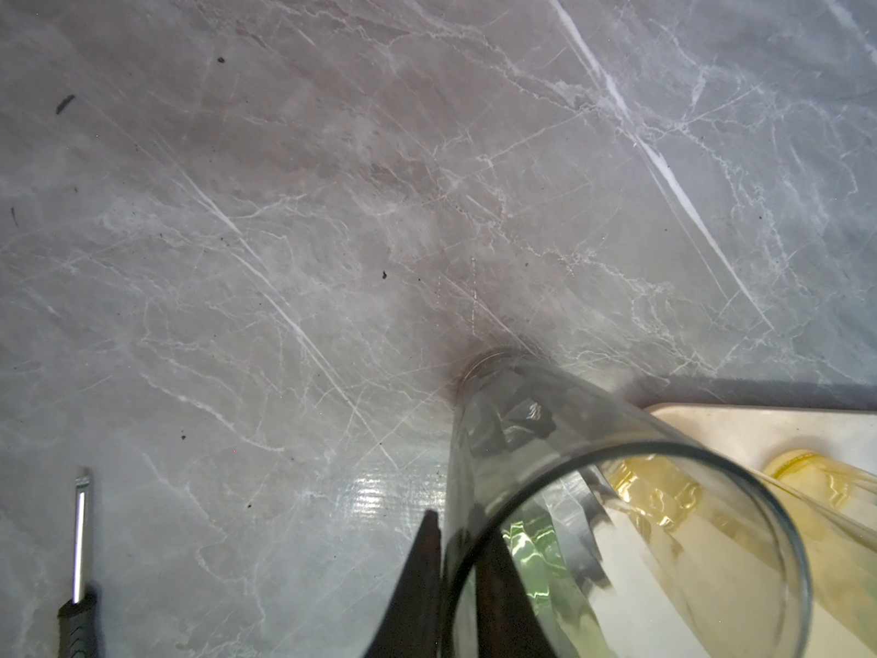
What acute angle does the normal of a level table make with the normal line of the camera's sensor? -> 9 degrees.
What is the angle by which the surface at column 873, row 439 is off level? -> 2 degrees.
